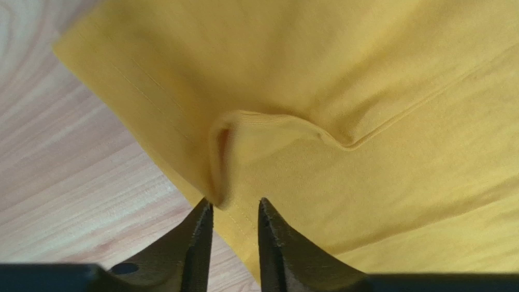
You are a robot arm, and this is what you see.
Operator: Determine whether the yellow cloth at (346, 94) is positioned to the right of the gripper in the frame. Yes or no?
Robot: Yes
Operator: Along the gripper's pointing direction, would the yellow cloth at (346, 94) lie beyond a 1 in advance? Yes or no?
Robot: Yes
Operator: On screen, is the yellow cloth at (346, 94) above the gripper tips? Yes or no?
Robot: Yes
